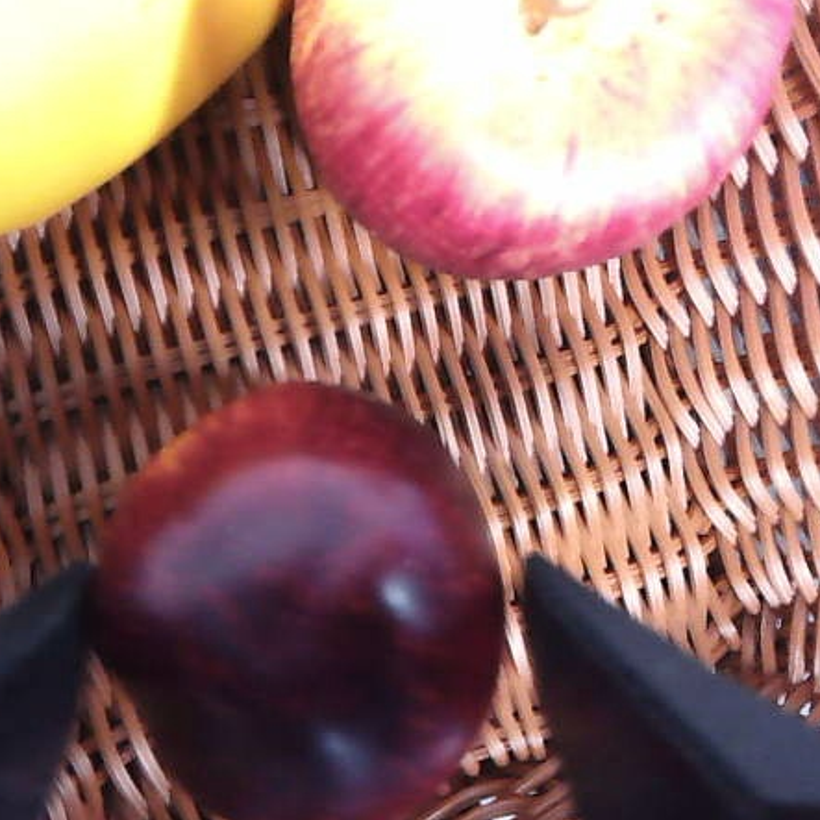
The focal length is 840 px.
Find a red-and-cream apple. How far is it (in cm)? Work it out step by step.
Position in the image: (546, 89)
Edges: (297, 106), (770, 106)
Apparent size = 770 − 297 = 473 px
Actual size ≈ 6.3 cm
Distance = focal length × actual size / apparent size = 840 × 6.3 / 473 = 11.2 cm
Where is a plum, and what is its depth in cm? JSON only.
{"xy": [300, 609], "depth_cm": 10.0}
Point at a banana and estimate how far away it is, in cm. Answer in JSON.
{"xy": [2, 84], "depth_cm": 10.8}
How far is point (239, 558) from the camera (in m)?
0.101
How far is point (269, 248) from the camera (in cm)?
16.8
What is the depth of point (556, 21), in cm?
10.8
